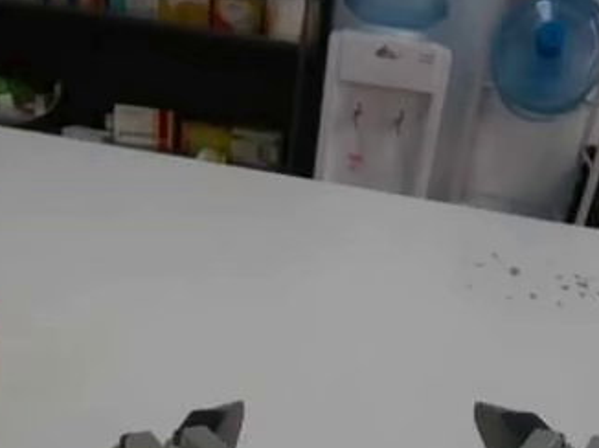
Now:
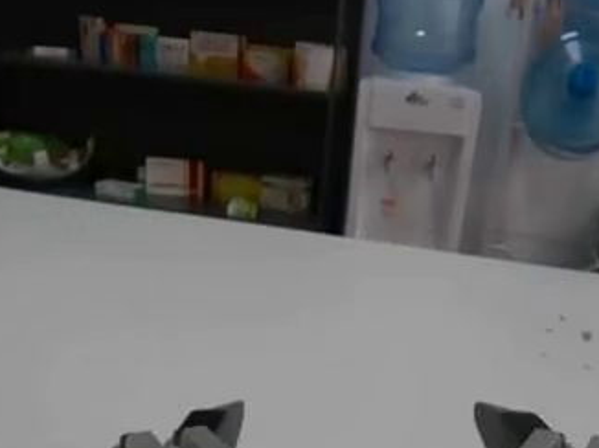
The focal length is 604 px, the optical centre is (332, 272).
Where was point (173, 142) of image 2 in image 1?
[142, 90]
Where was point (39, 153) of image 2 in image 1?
[3, 96]
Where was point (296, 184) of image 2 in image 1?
[266, 137]
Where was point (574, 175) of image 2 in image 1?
[541, 137]
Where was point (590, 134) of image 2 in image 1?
[557, 96]
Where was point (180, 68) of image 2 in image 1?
[150, 13]
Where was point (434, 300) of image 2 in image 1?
[375, 236]
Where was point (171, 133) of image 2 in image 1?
[141, 80]
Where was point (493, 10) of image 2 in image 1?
out of view
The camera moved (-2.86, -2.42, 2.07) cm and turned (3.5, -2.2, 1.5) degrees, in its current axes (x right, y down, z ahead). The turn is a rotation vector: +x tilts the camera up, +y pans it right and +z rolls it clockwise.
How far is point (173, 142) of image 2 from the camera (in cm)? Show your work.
Same point in image 1: (142, 90)
Lens distortion: small
Corrected for the turn = (142, 90) rotated by (-3.5, 2.2, -1.5) degrees = (166, 136)
Shift in x = 166 − 173 = -7 px, too small to triangulate
Estimated depth ≈ 192.2 cm
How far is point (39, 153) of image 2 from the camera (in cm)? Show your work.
Same point in image 1: (3, 96)
Lens distortion: small
Corrected for the turn = (3, 96) rotated by (-3.5, 2.2, -1.5) degrees = (33, 146)
Shift in y = 146 − 153 = -7 px, too small to triangulate
Estimated depth ≈ 176.6 cm
